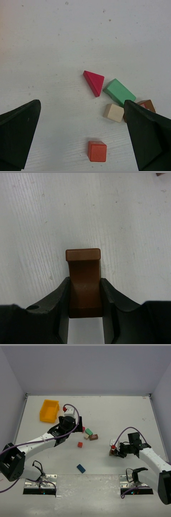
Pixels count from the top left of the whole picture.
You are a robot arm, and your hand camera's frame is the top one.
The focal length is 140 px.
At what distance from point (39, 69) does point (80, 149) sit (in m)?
0.182

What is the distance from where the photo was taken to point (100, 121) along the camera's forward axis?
0.295m

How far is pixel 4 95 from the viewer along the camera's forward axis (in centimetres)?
27.2

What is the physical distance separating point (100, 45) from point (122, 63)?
0.065 m

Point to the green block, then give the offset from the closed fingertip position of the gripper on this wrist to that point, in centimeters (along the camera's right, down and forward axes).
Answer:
[119,91], offset (7.3, -1.4, 13.1)

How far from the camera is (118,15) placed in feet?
1.127

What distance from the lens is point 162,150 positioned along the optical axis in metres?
0.070

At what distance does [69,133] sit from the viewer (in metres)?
0.279

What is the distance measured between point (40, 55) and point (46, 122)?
0.460ft

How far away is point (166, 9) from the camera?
0.371 meters

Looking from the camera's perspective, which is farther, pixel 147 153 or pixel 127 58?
pixel 127 58

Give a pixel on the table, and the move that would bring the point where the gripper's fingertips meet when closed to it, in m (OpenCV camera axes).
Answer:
(44, 53), offset (-0.083, -0.093, 0.150)

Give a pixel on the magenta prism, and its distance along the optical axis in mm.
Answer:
(93, 83), 273 mm

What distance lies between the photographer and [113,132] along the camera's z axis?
0.295 meters

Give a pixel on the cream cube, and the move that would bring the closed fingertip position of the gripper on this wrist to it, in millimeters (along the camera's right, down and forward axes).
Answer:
[113, 112], offset (60, 27, 121)

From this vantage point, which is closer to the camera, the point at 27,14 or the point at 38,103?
the point at 38,103

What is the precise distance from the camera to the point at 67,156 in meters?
0.272

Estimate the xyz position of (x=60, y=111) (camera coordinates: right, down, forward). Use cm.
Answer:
(-5.1, 5.2, 28.4)

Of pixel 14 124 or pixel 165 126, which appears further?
pixel 14 124

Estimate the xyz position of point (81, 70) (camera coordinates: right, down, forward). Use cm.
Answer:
(-1.0, -3.4, 30.5)

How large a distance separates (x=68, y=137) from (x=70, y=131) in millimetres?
11

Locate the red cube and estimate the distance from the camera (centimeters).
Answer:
(97,151), 25.2 centimeters
